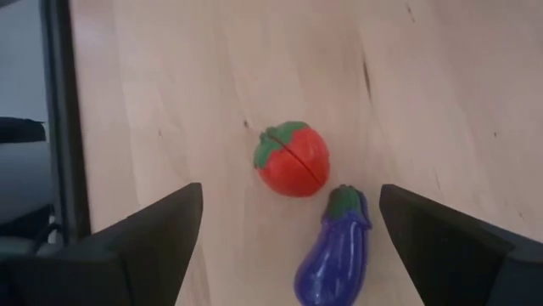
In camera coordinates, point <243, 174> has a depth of 7.6 in.
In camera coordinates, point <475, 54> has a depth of 6.6 in.
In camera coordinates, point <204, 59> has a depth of 8.2 in.
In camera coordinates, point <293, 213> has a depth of 7.2 in.
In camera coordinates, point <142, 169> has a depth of 8.3 in.
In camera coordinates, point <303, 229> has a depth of 7.1 in.
